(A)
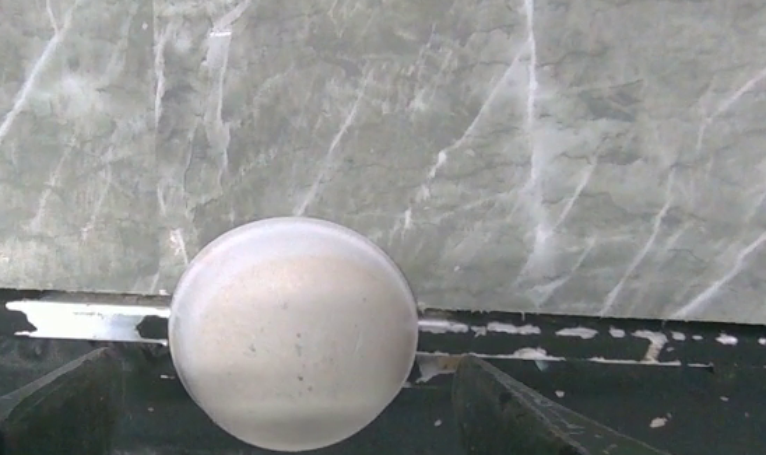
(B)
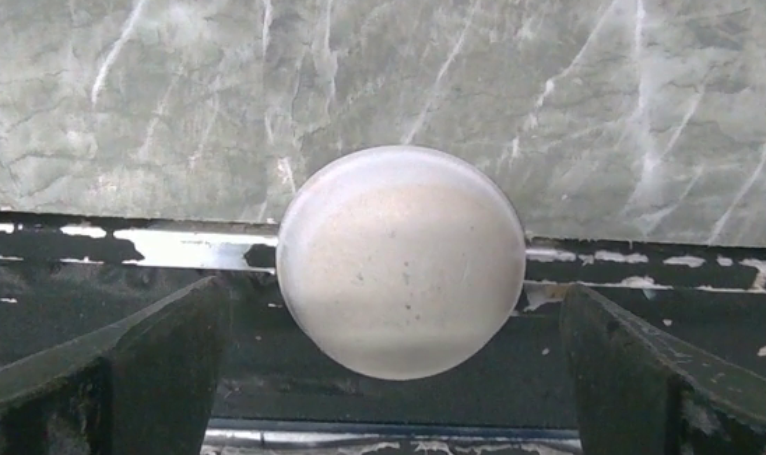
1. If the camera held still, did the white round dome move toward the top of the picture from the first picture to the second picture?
yes
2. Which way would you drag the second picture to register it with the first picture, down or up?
down
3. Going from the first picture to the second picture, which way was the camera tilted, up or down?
down
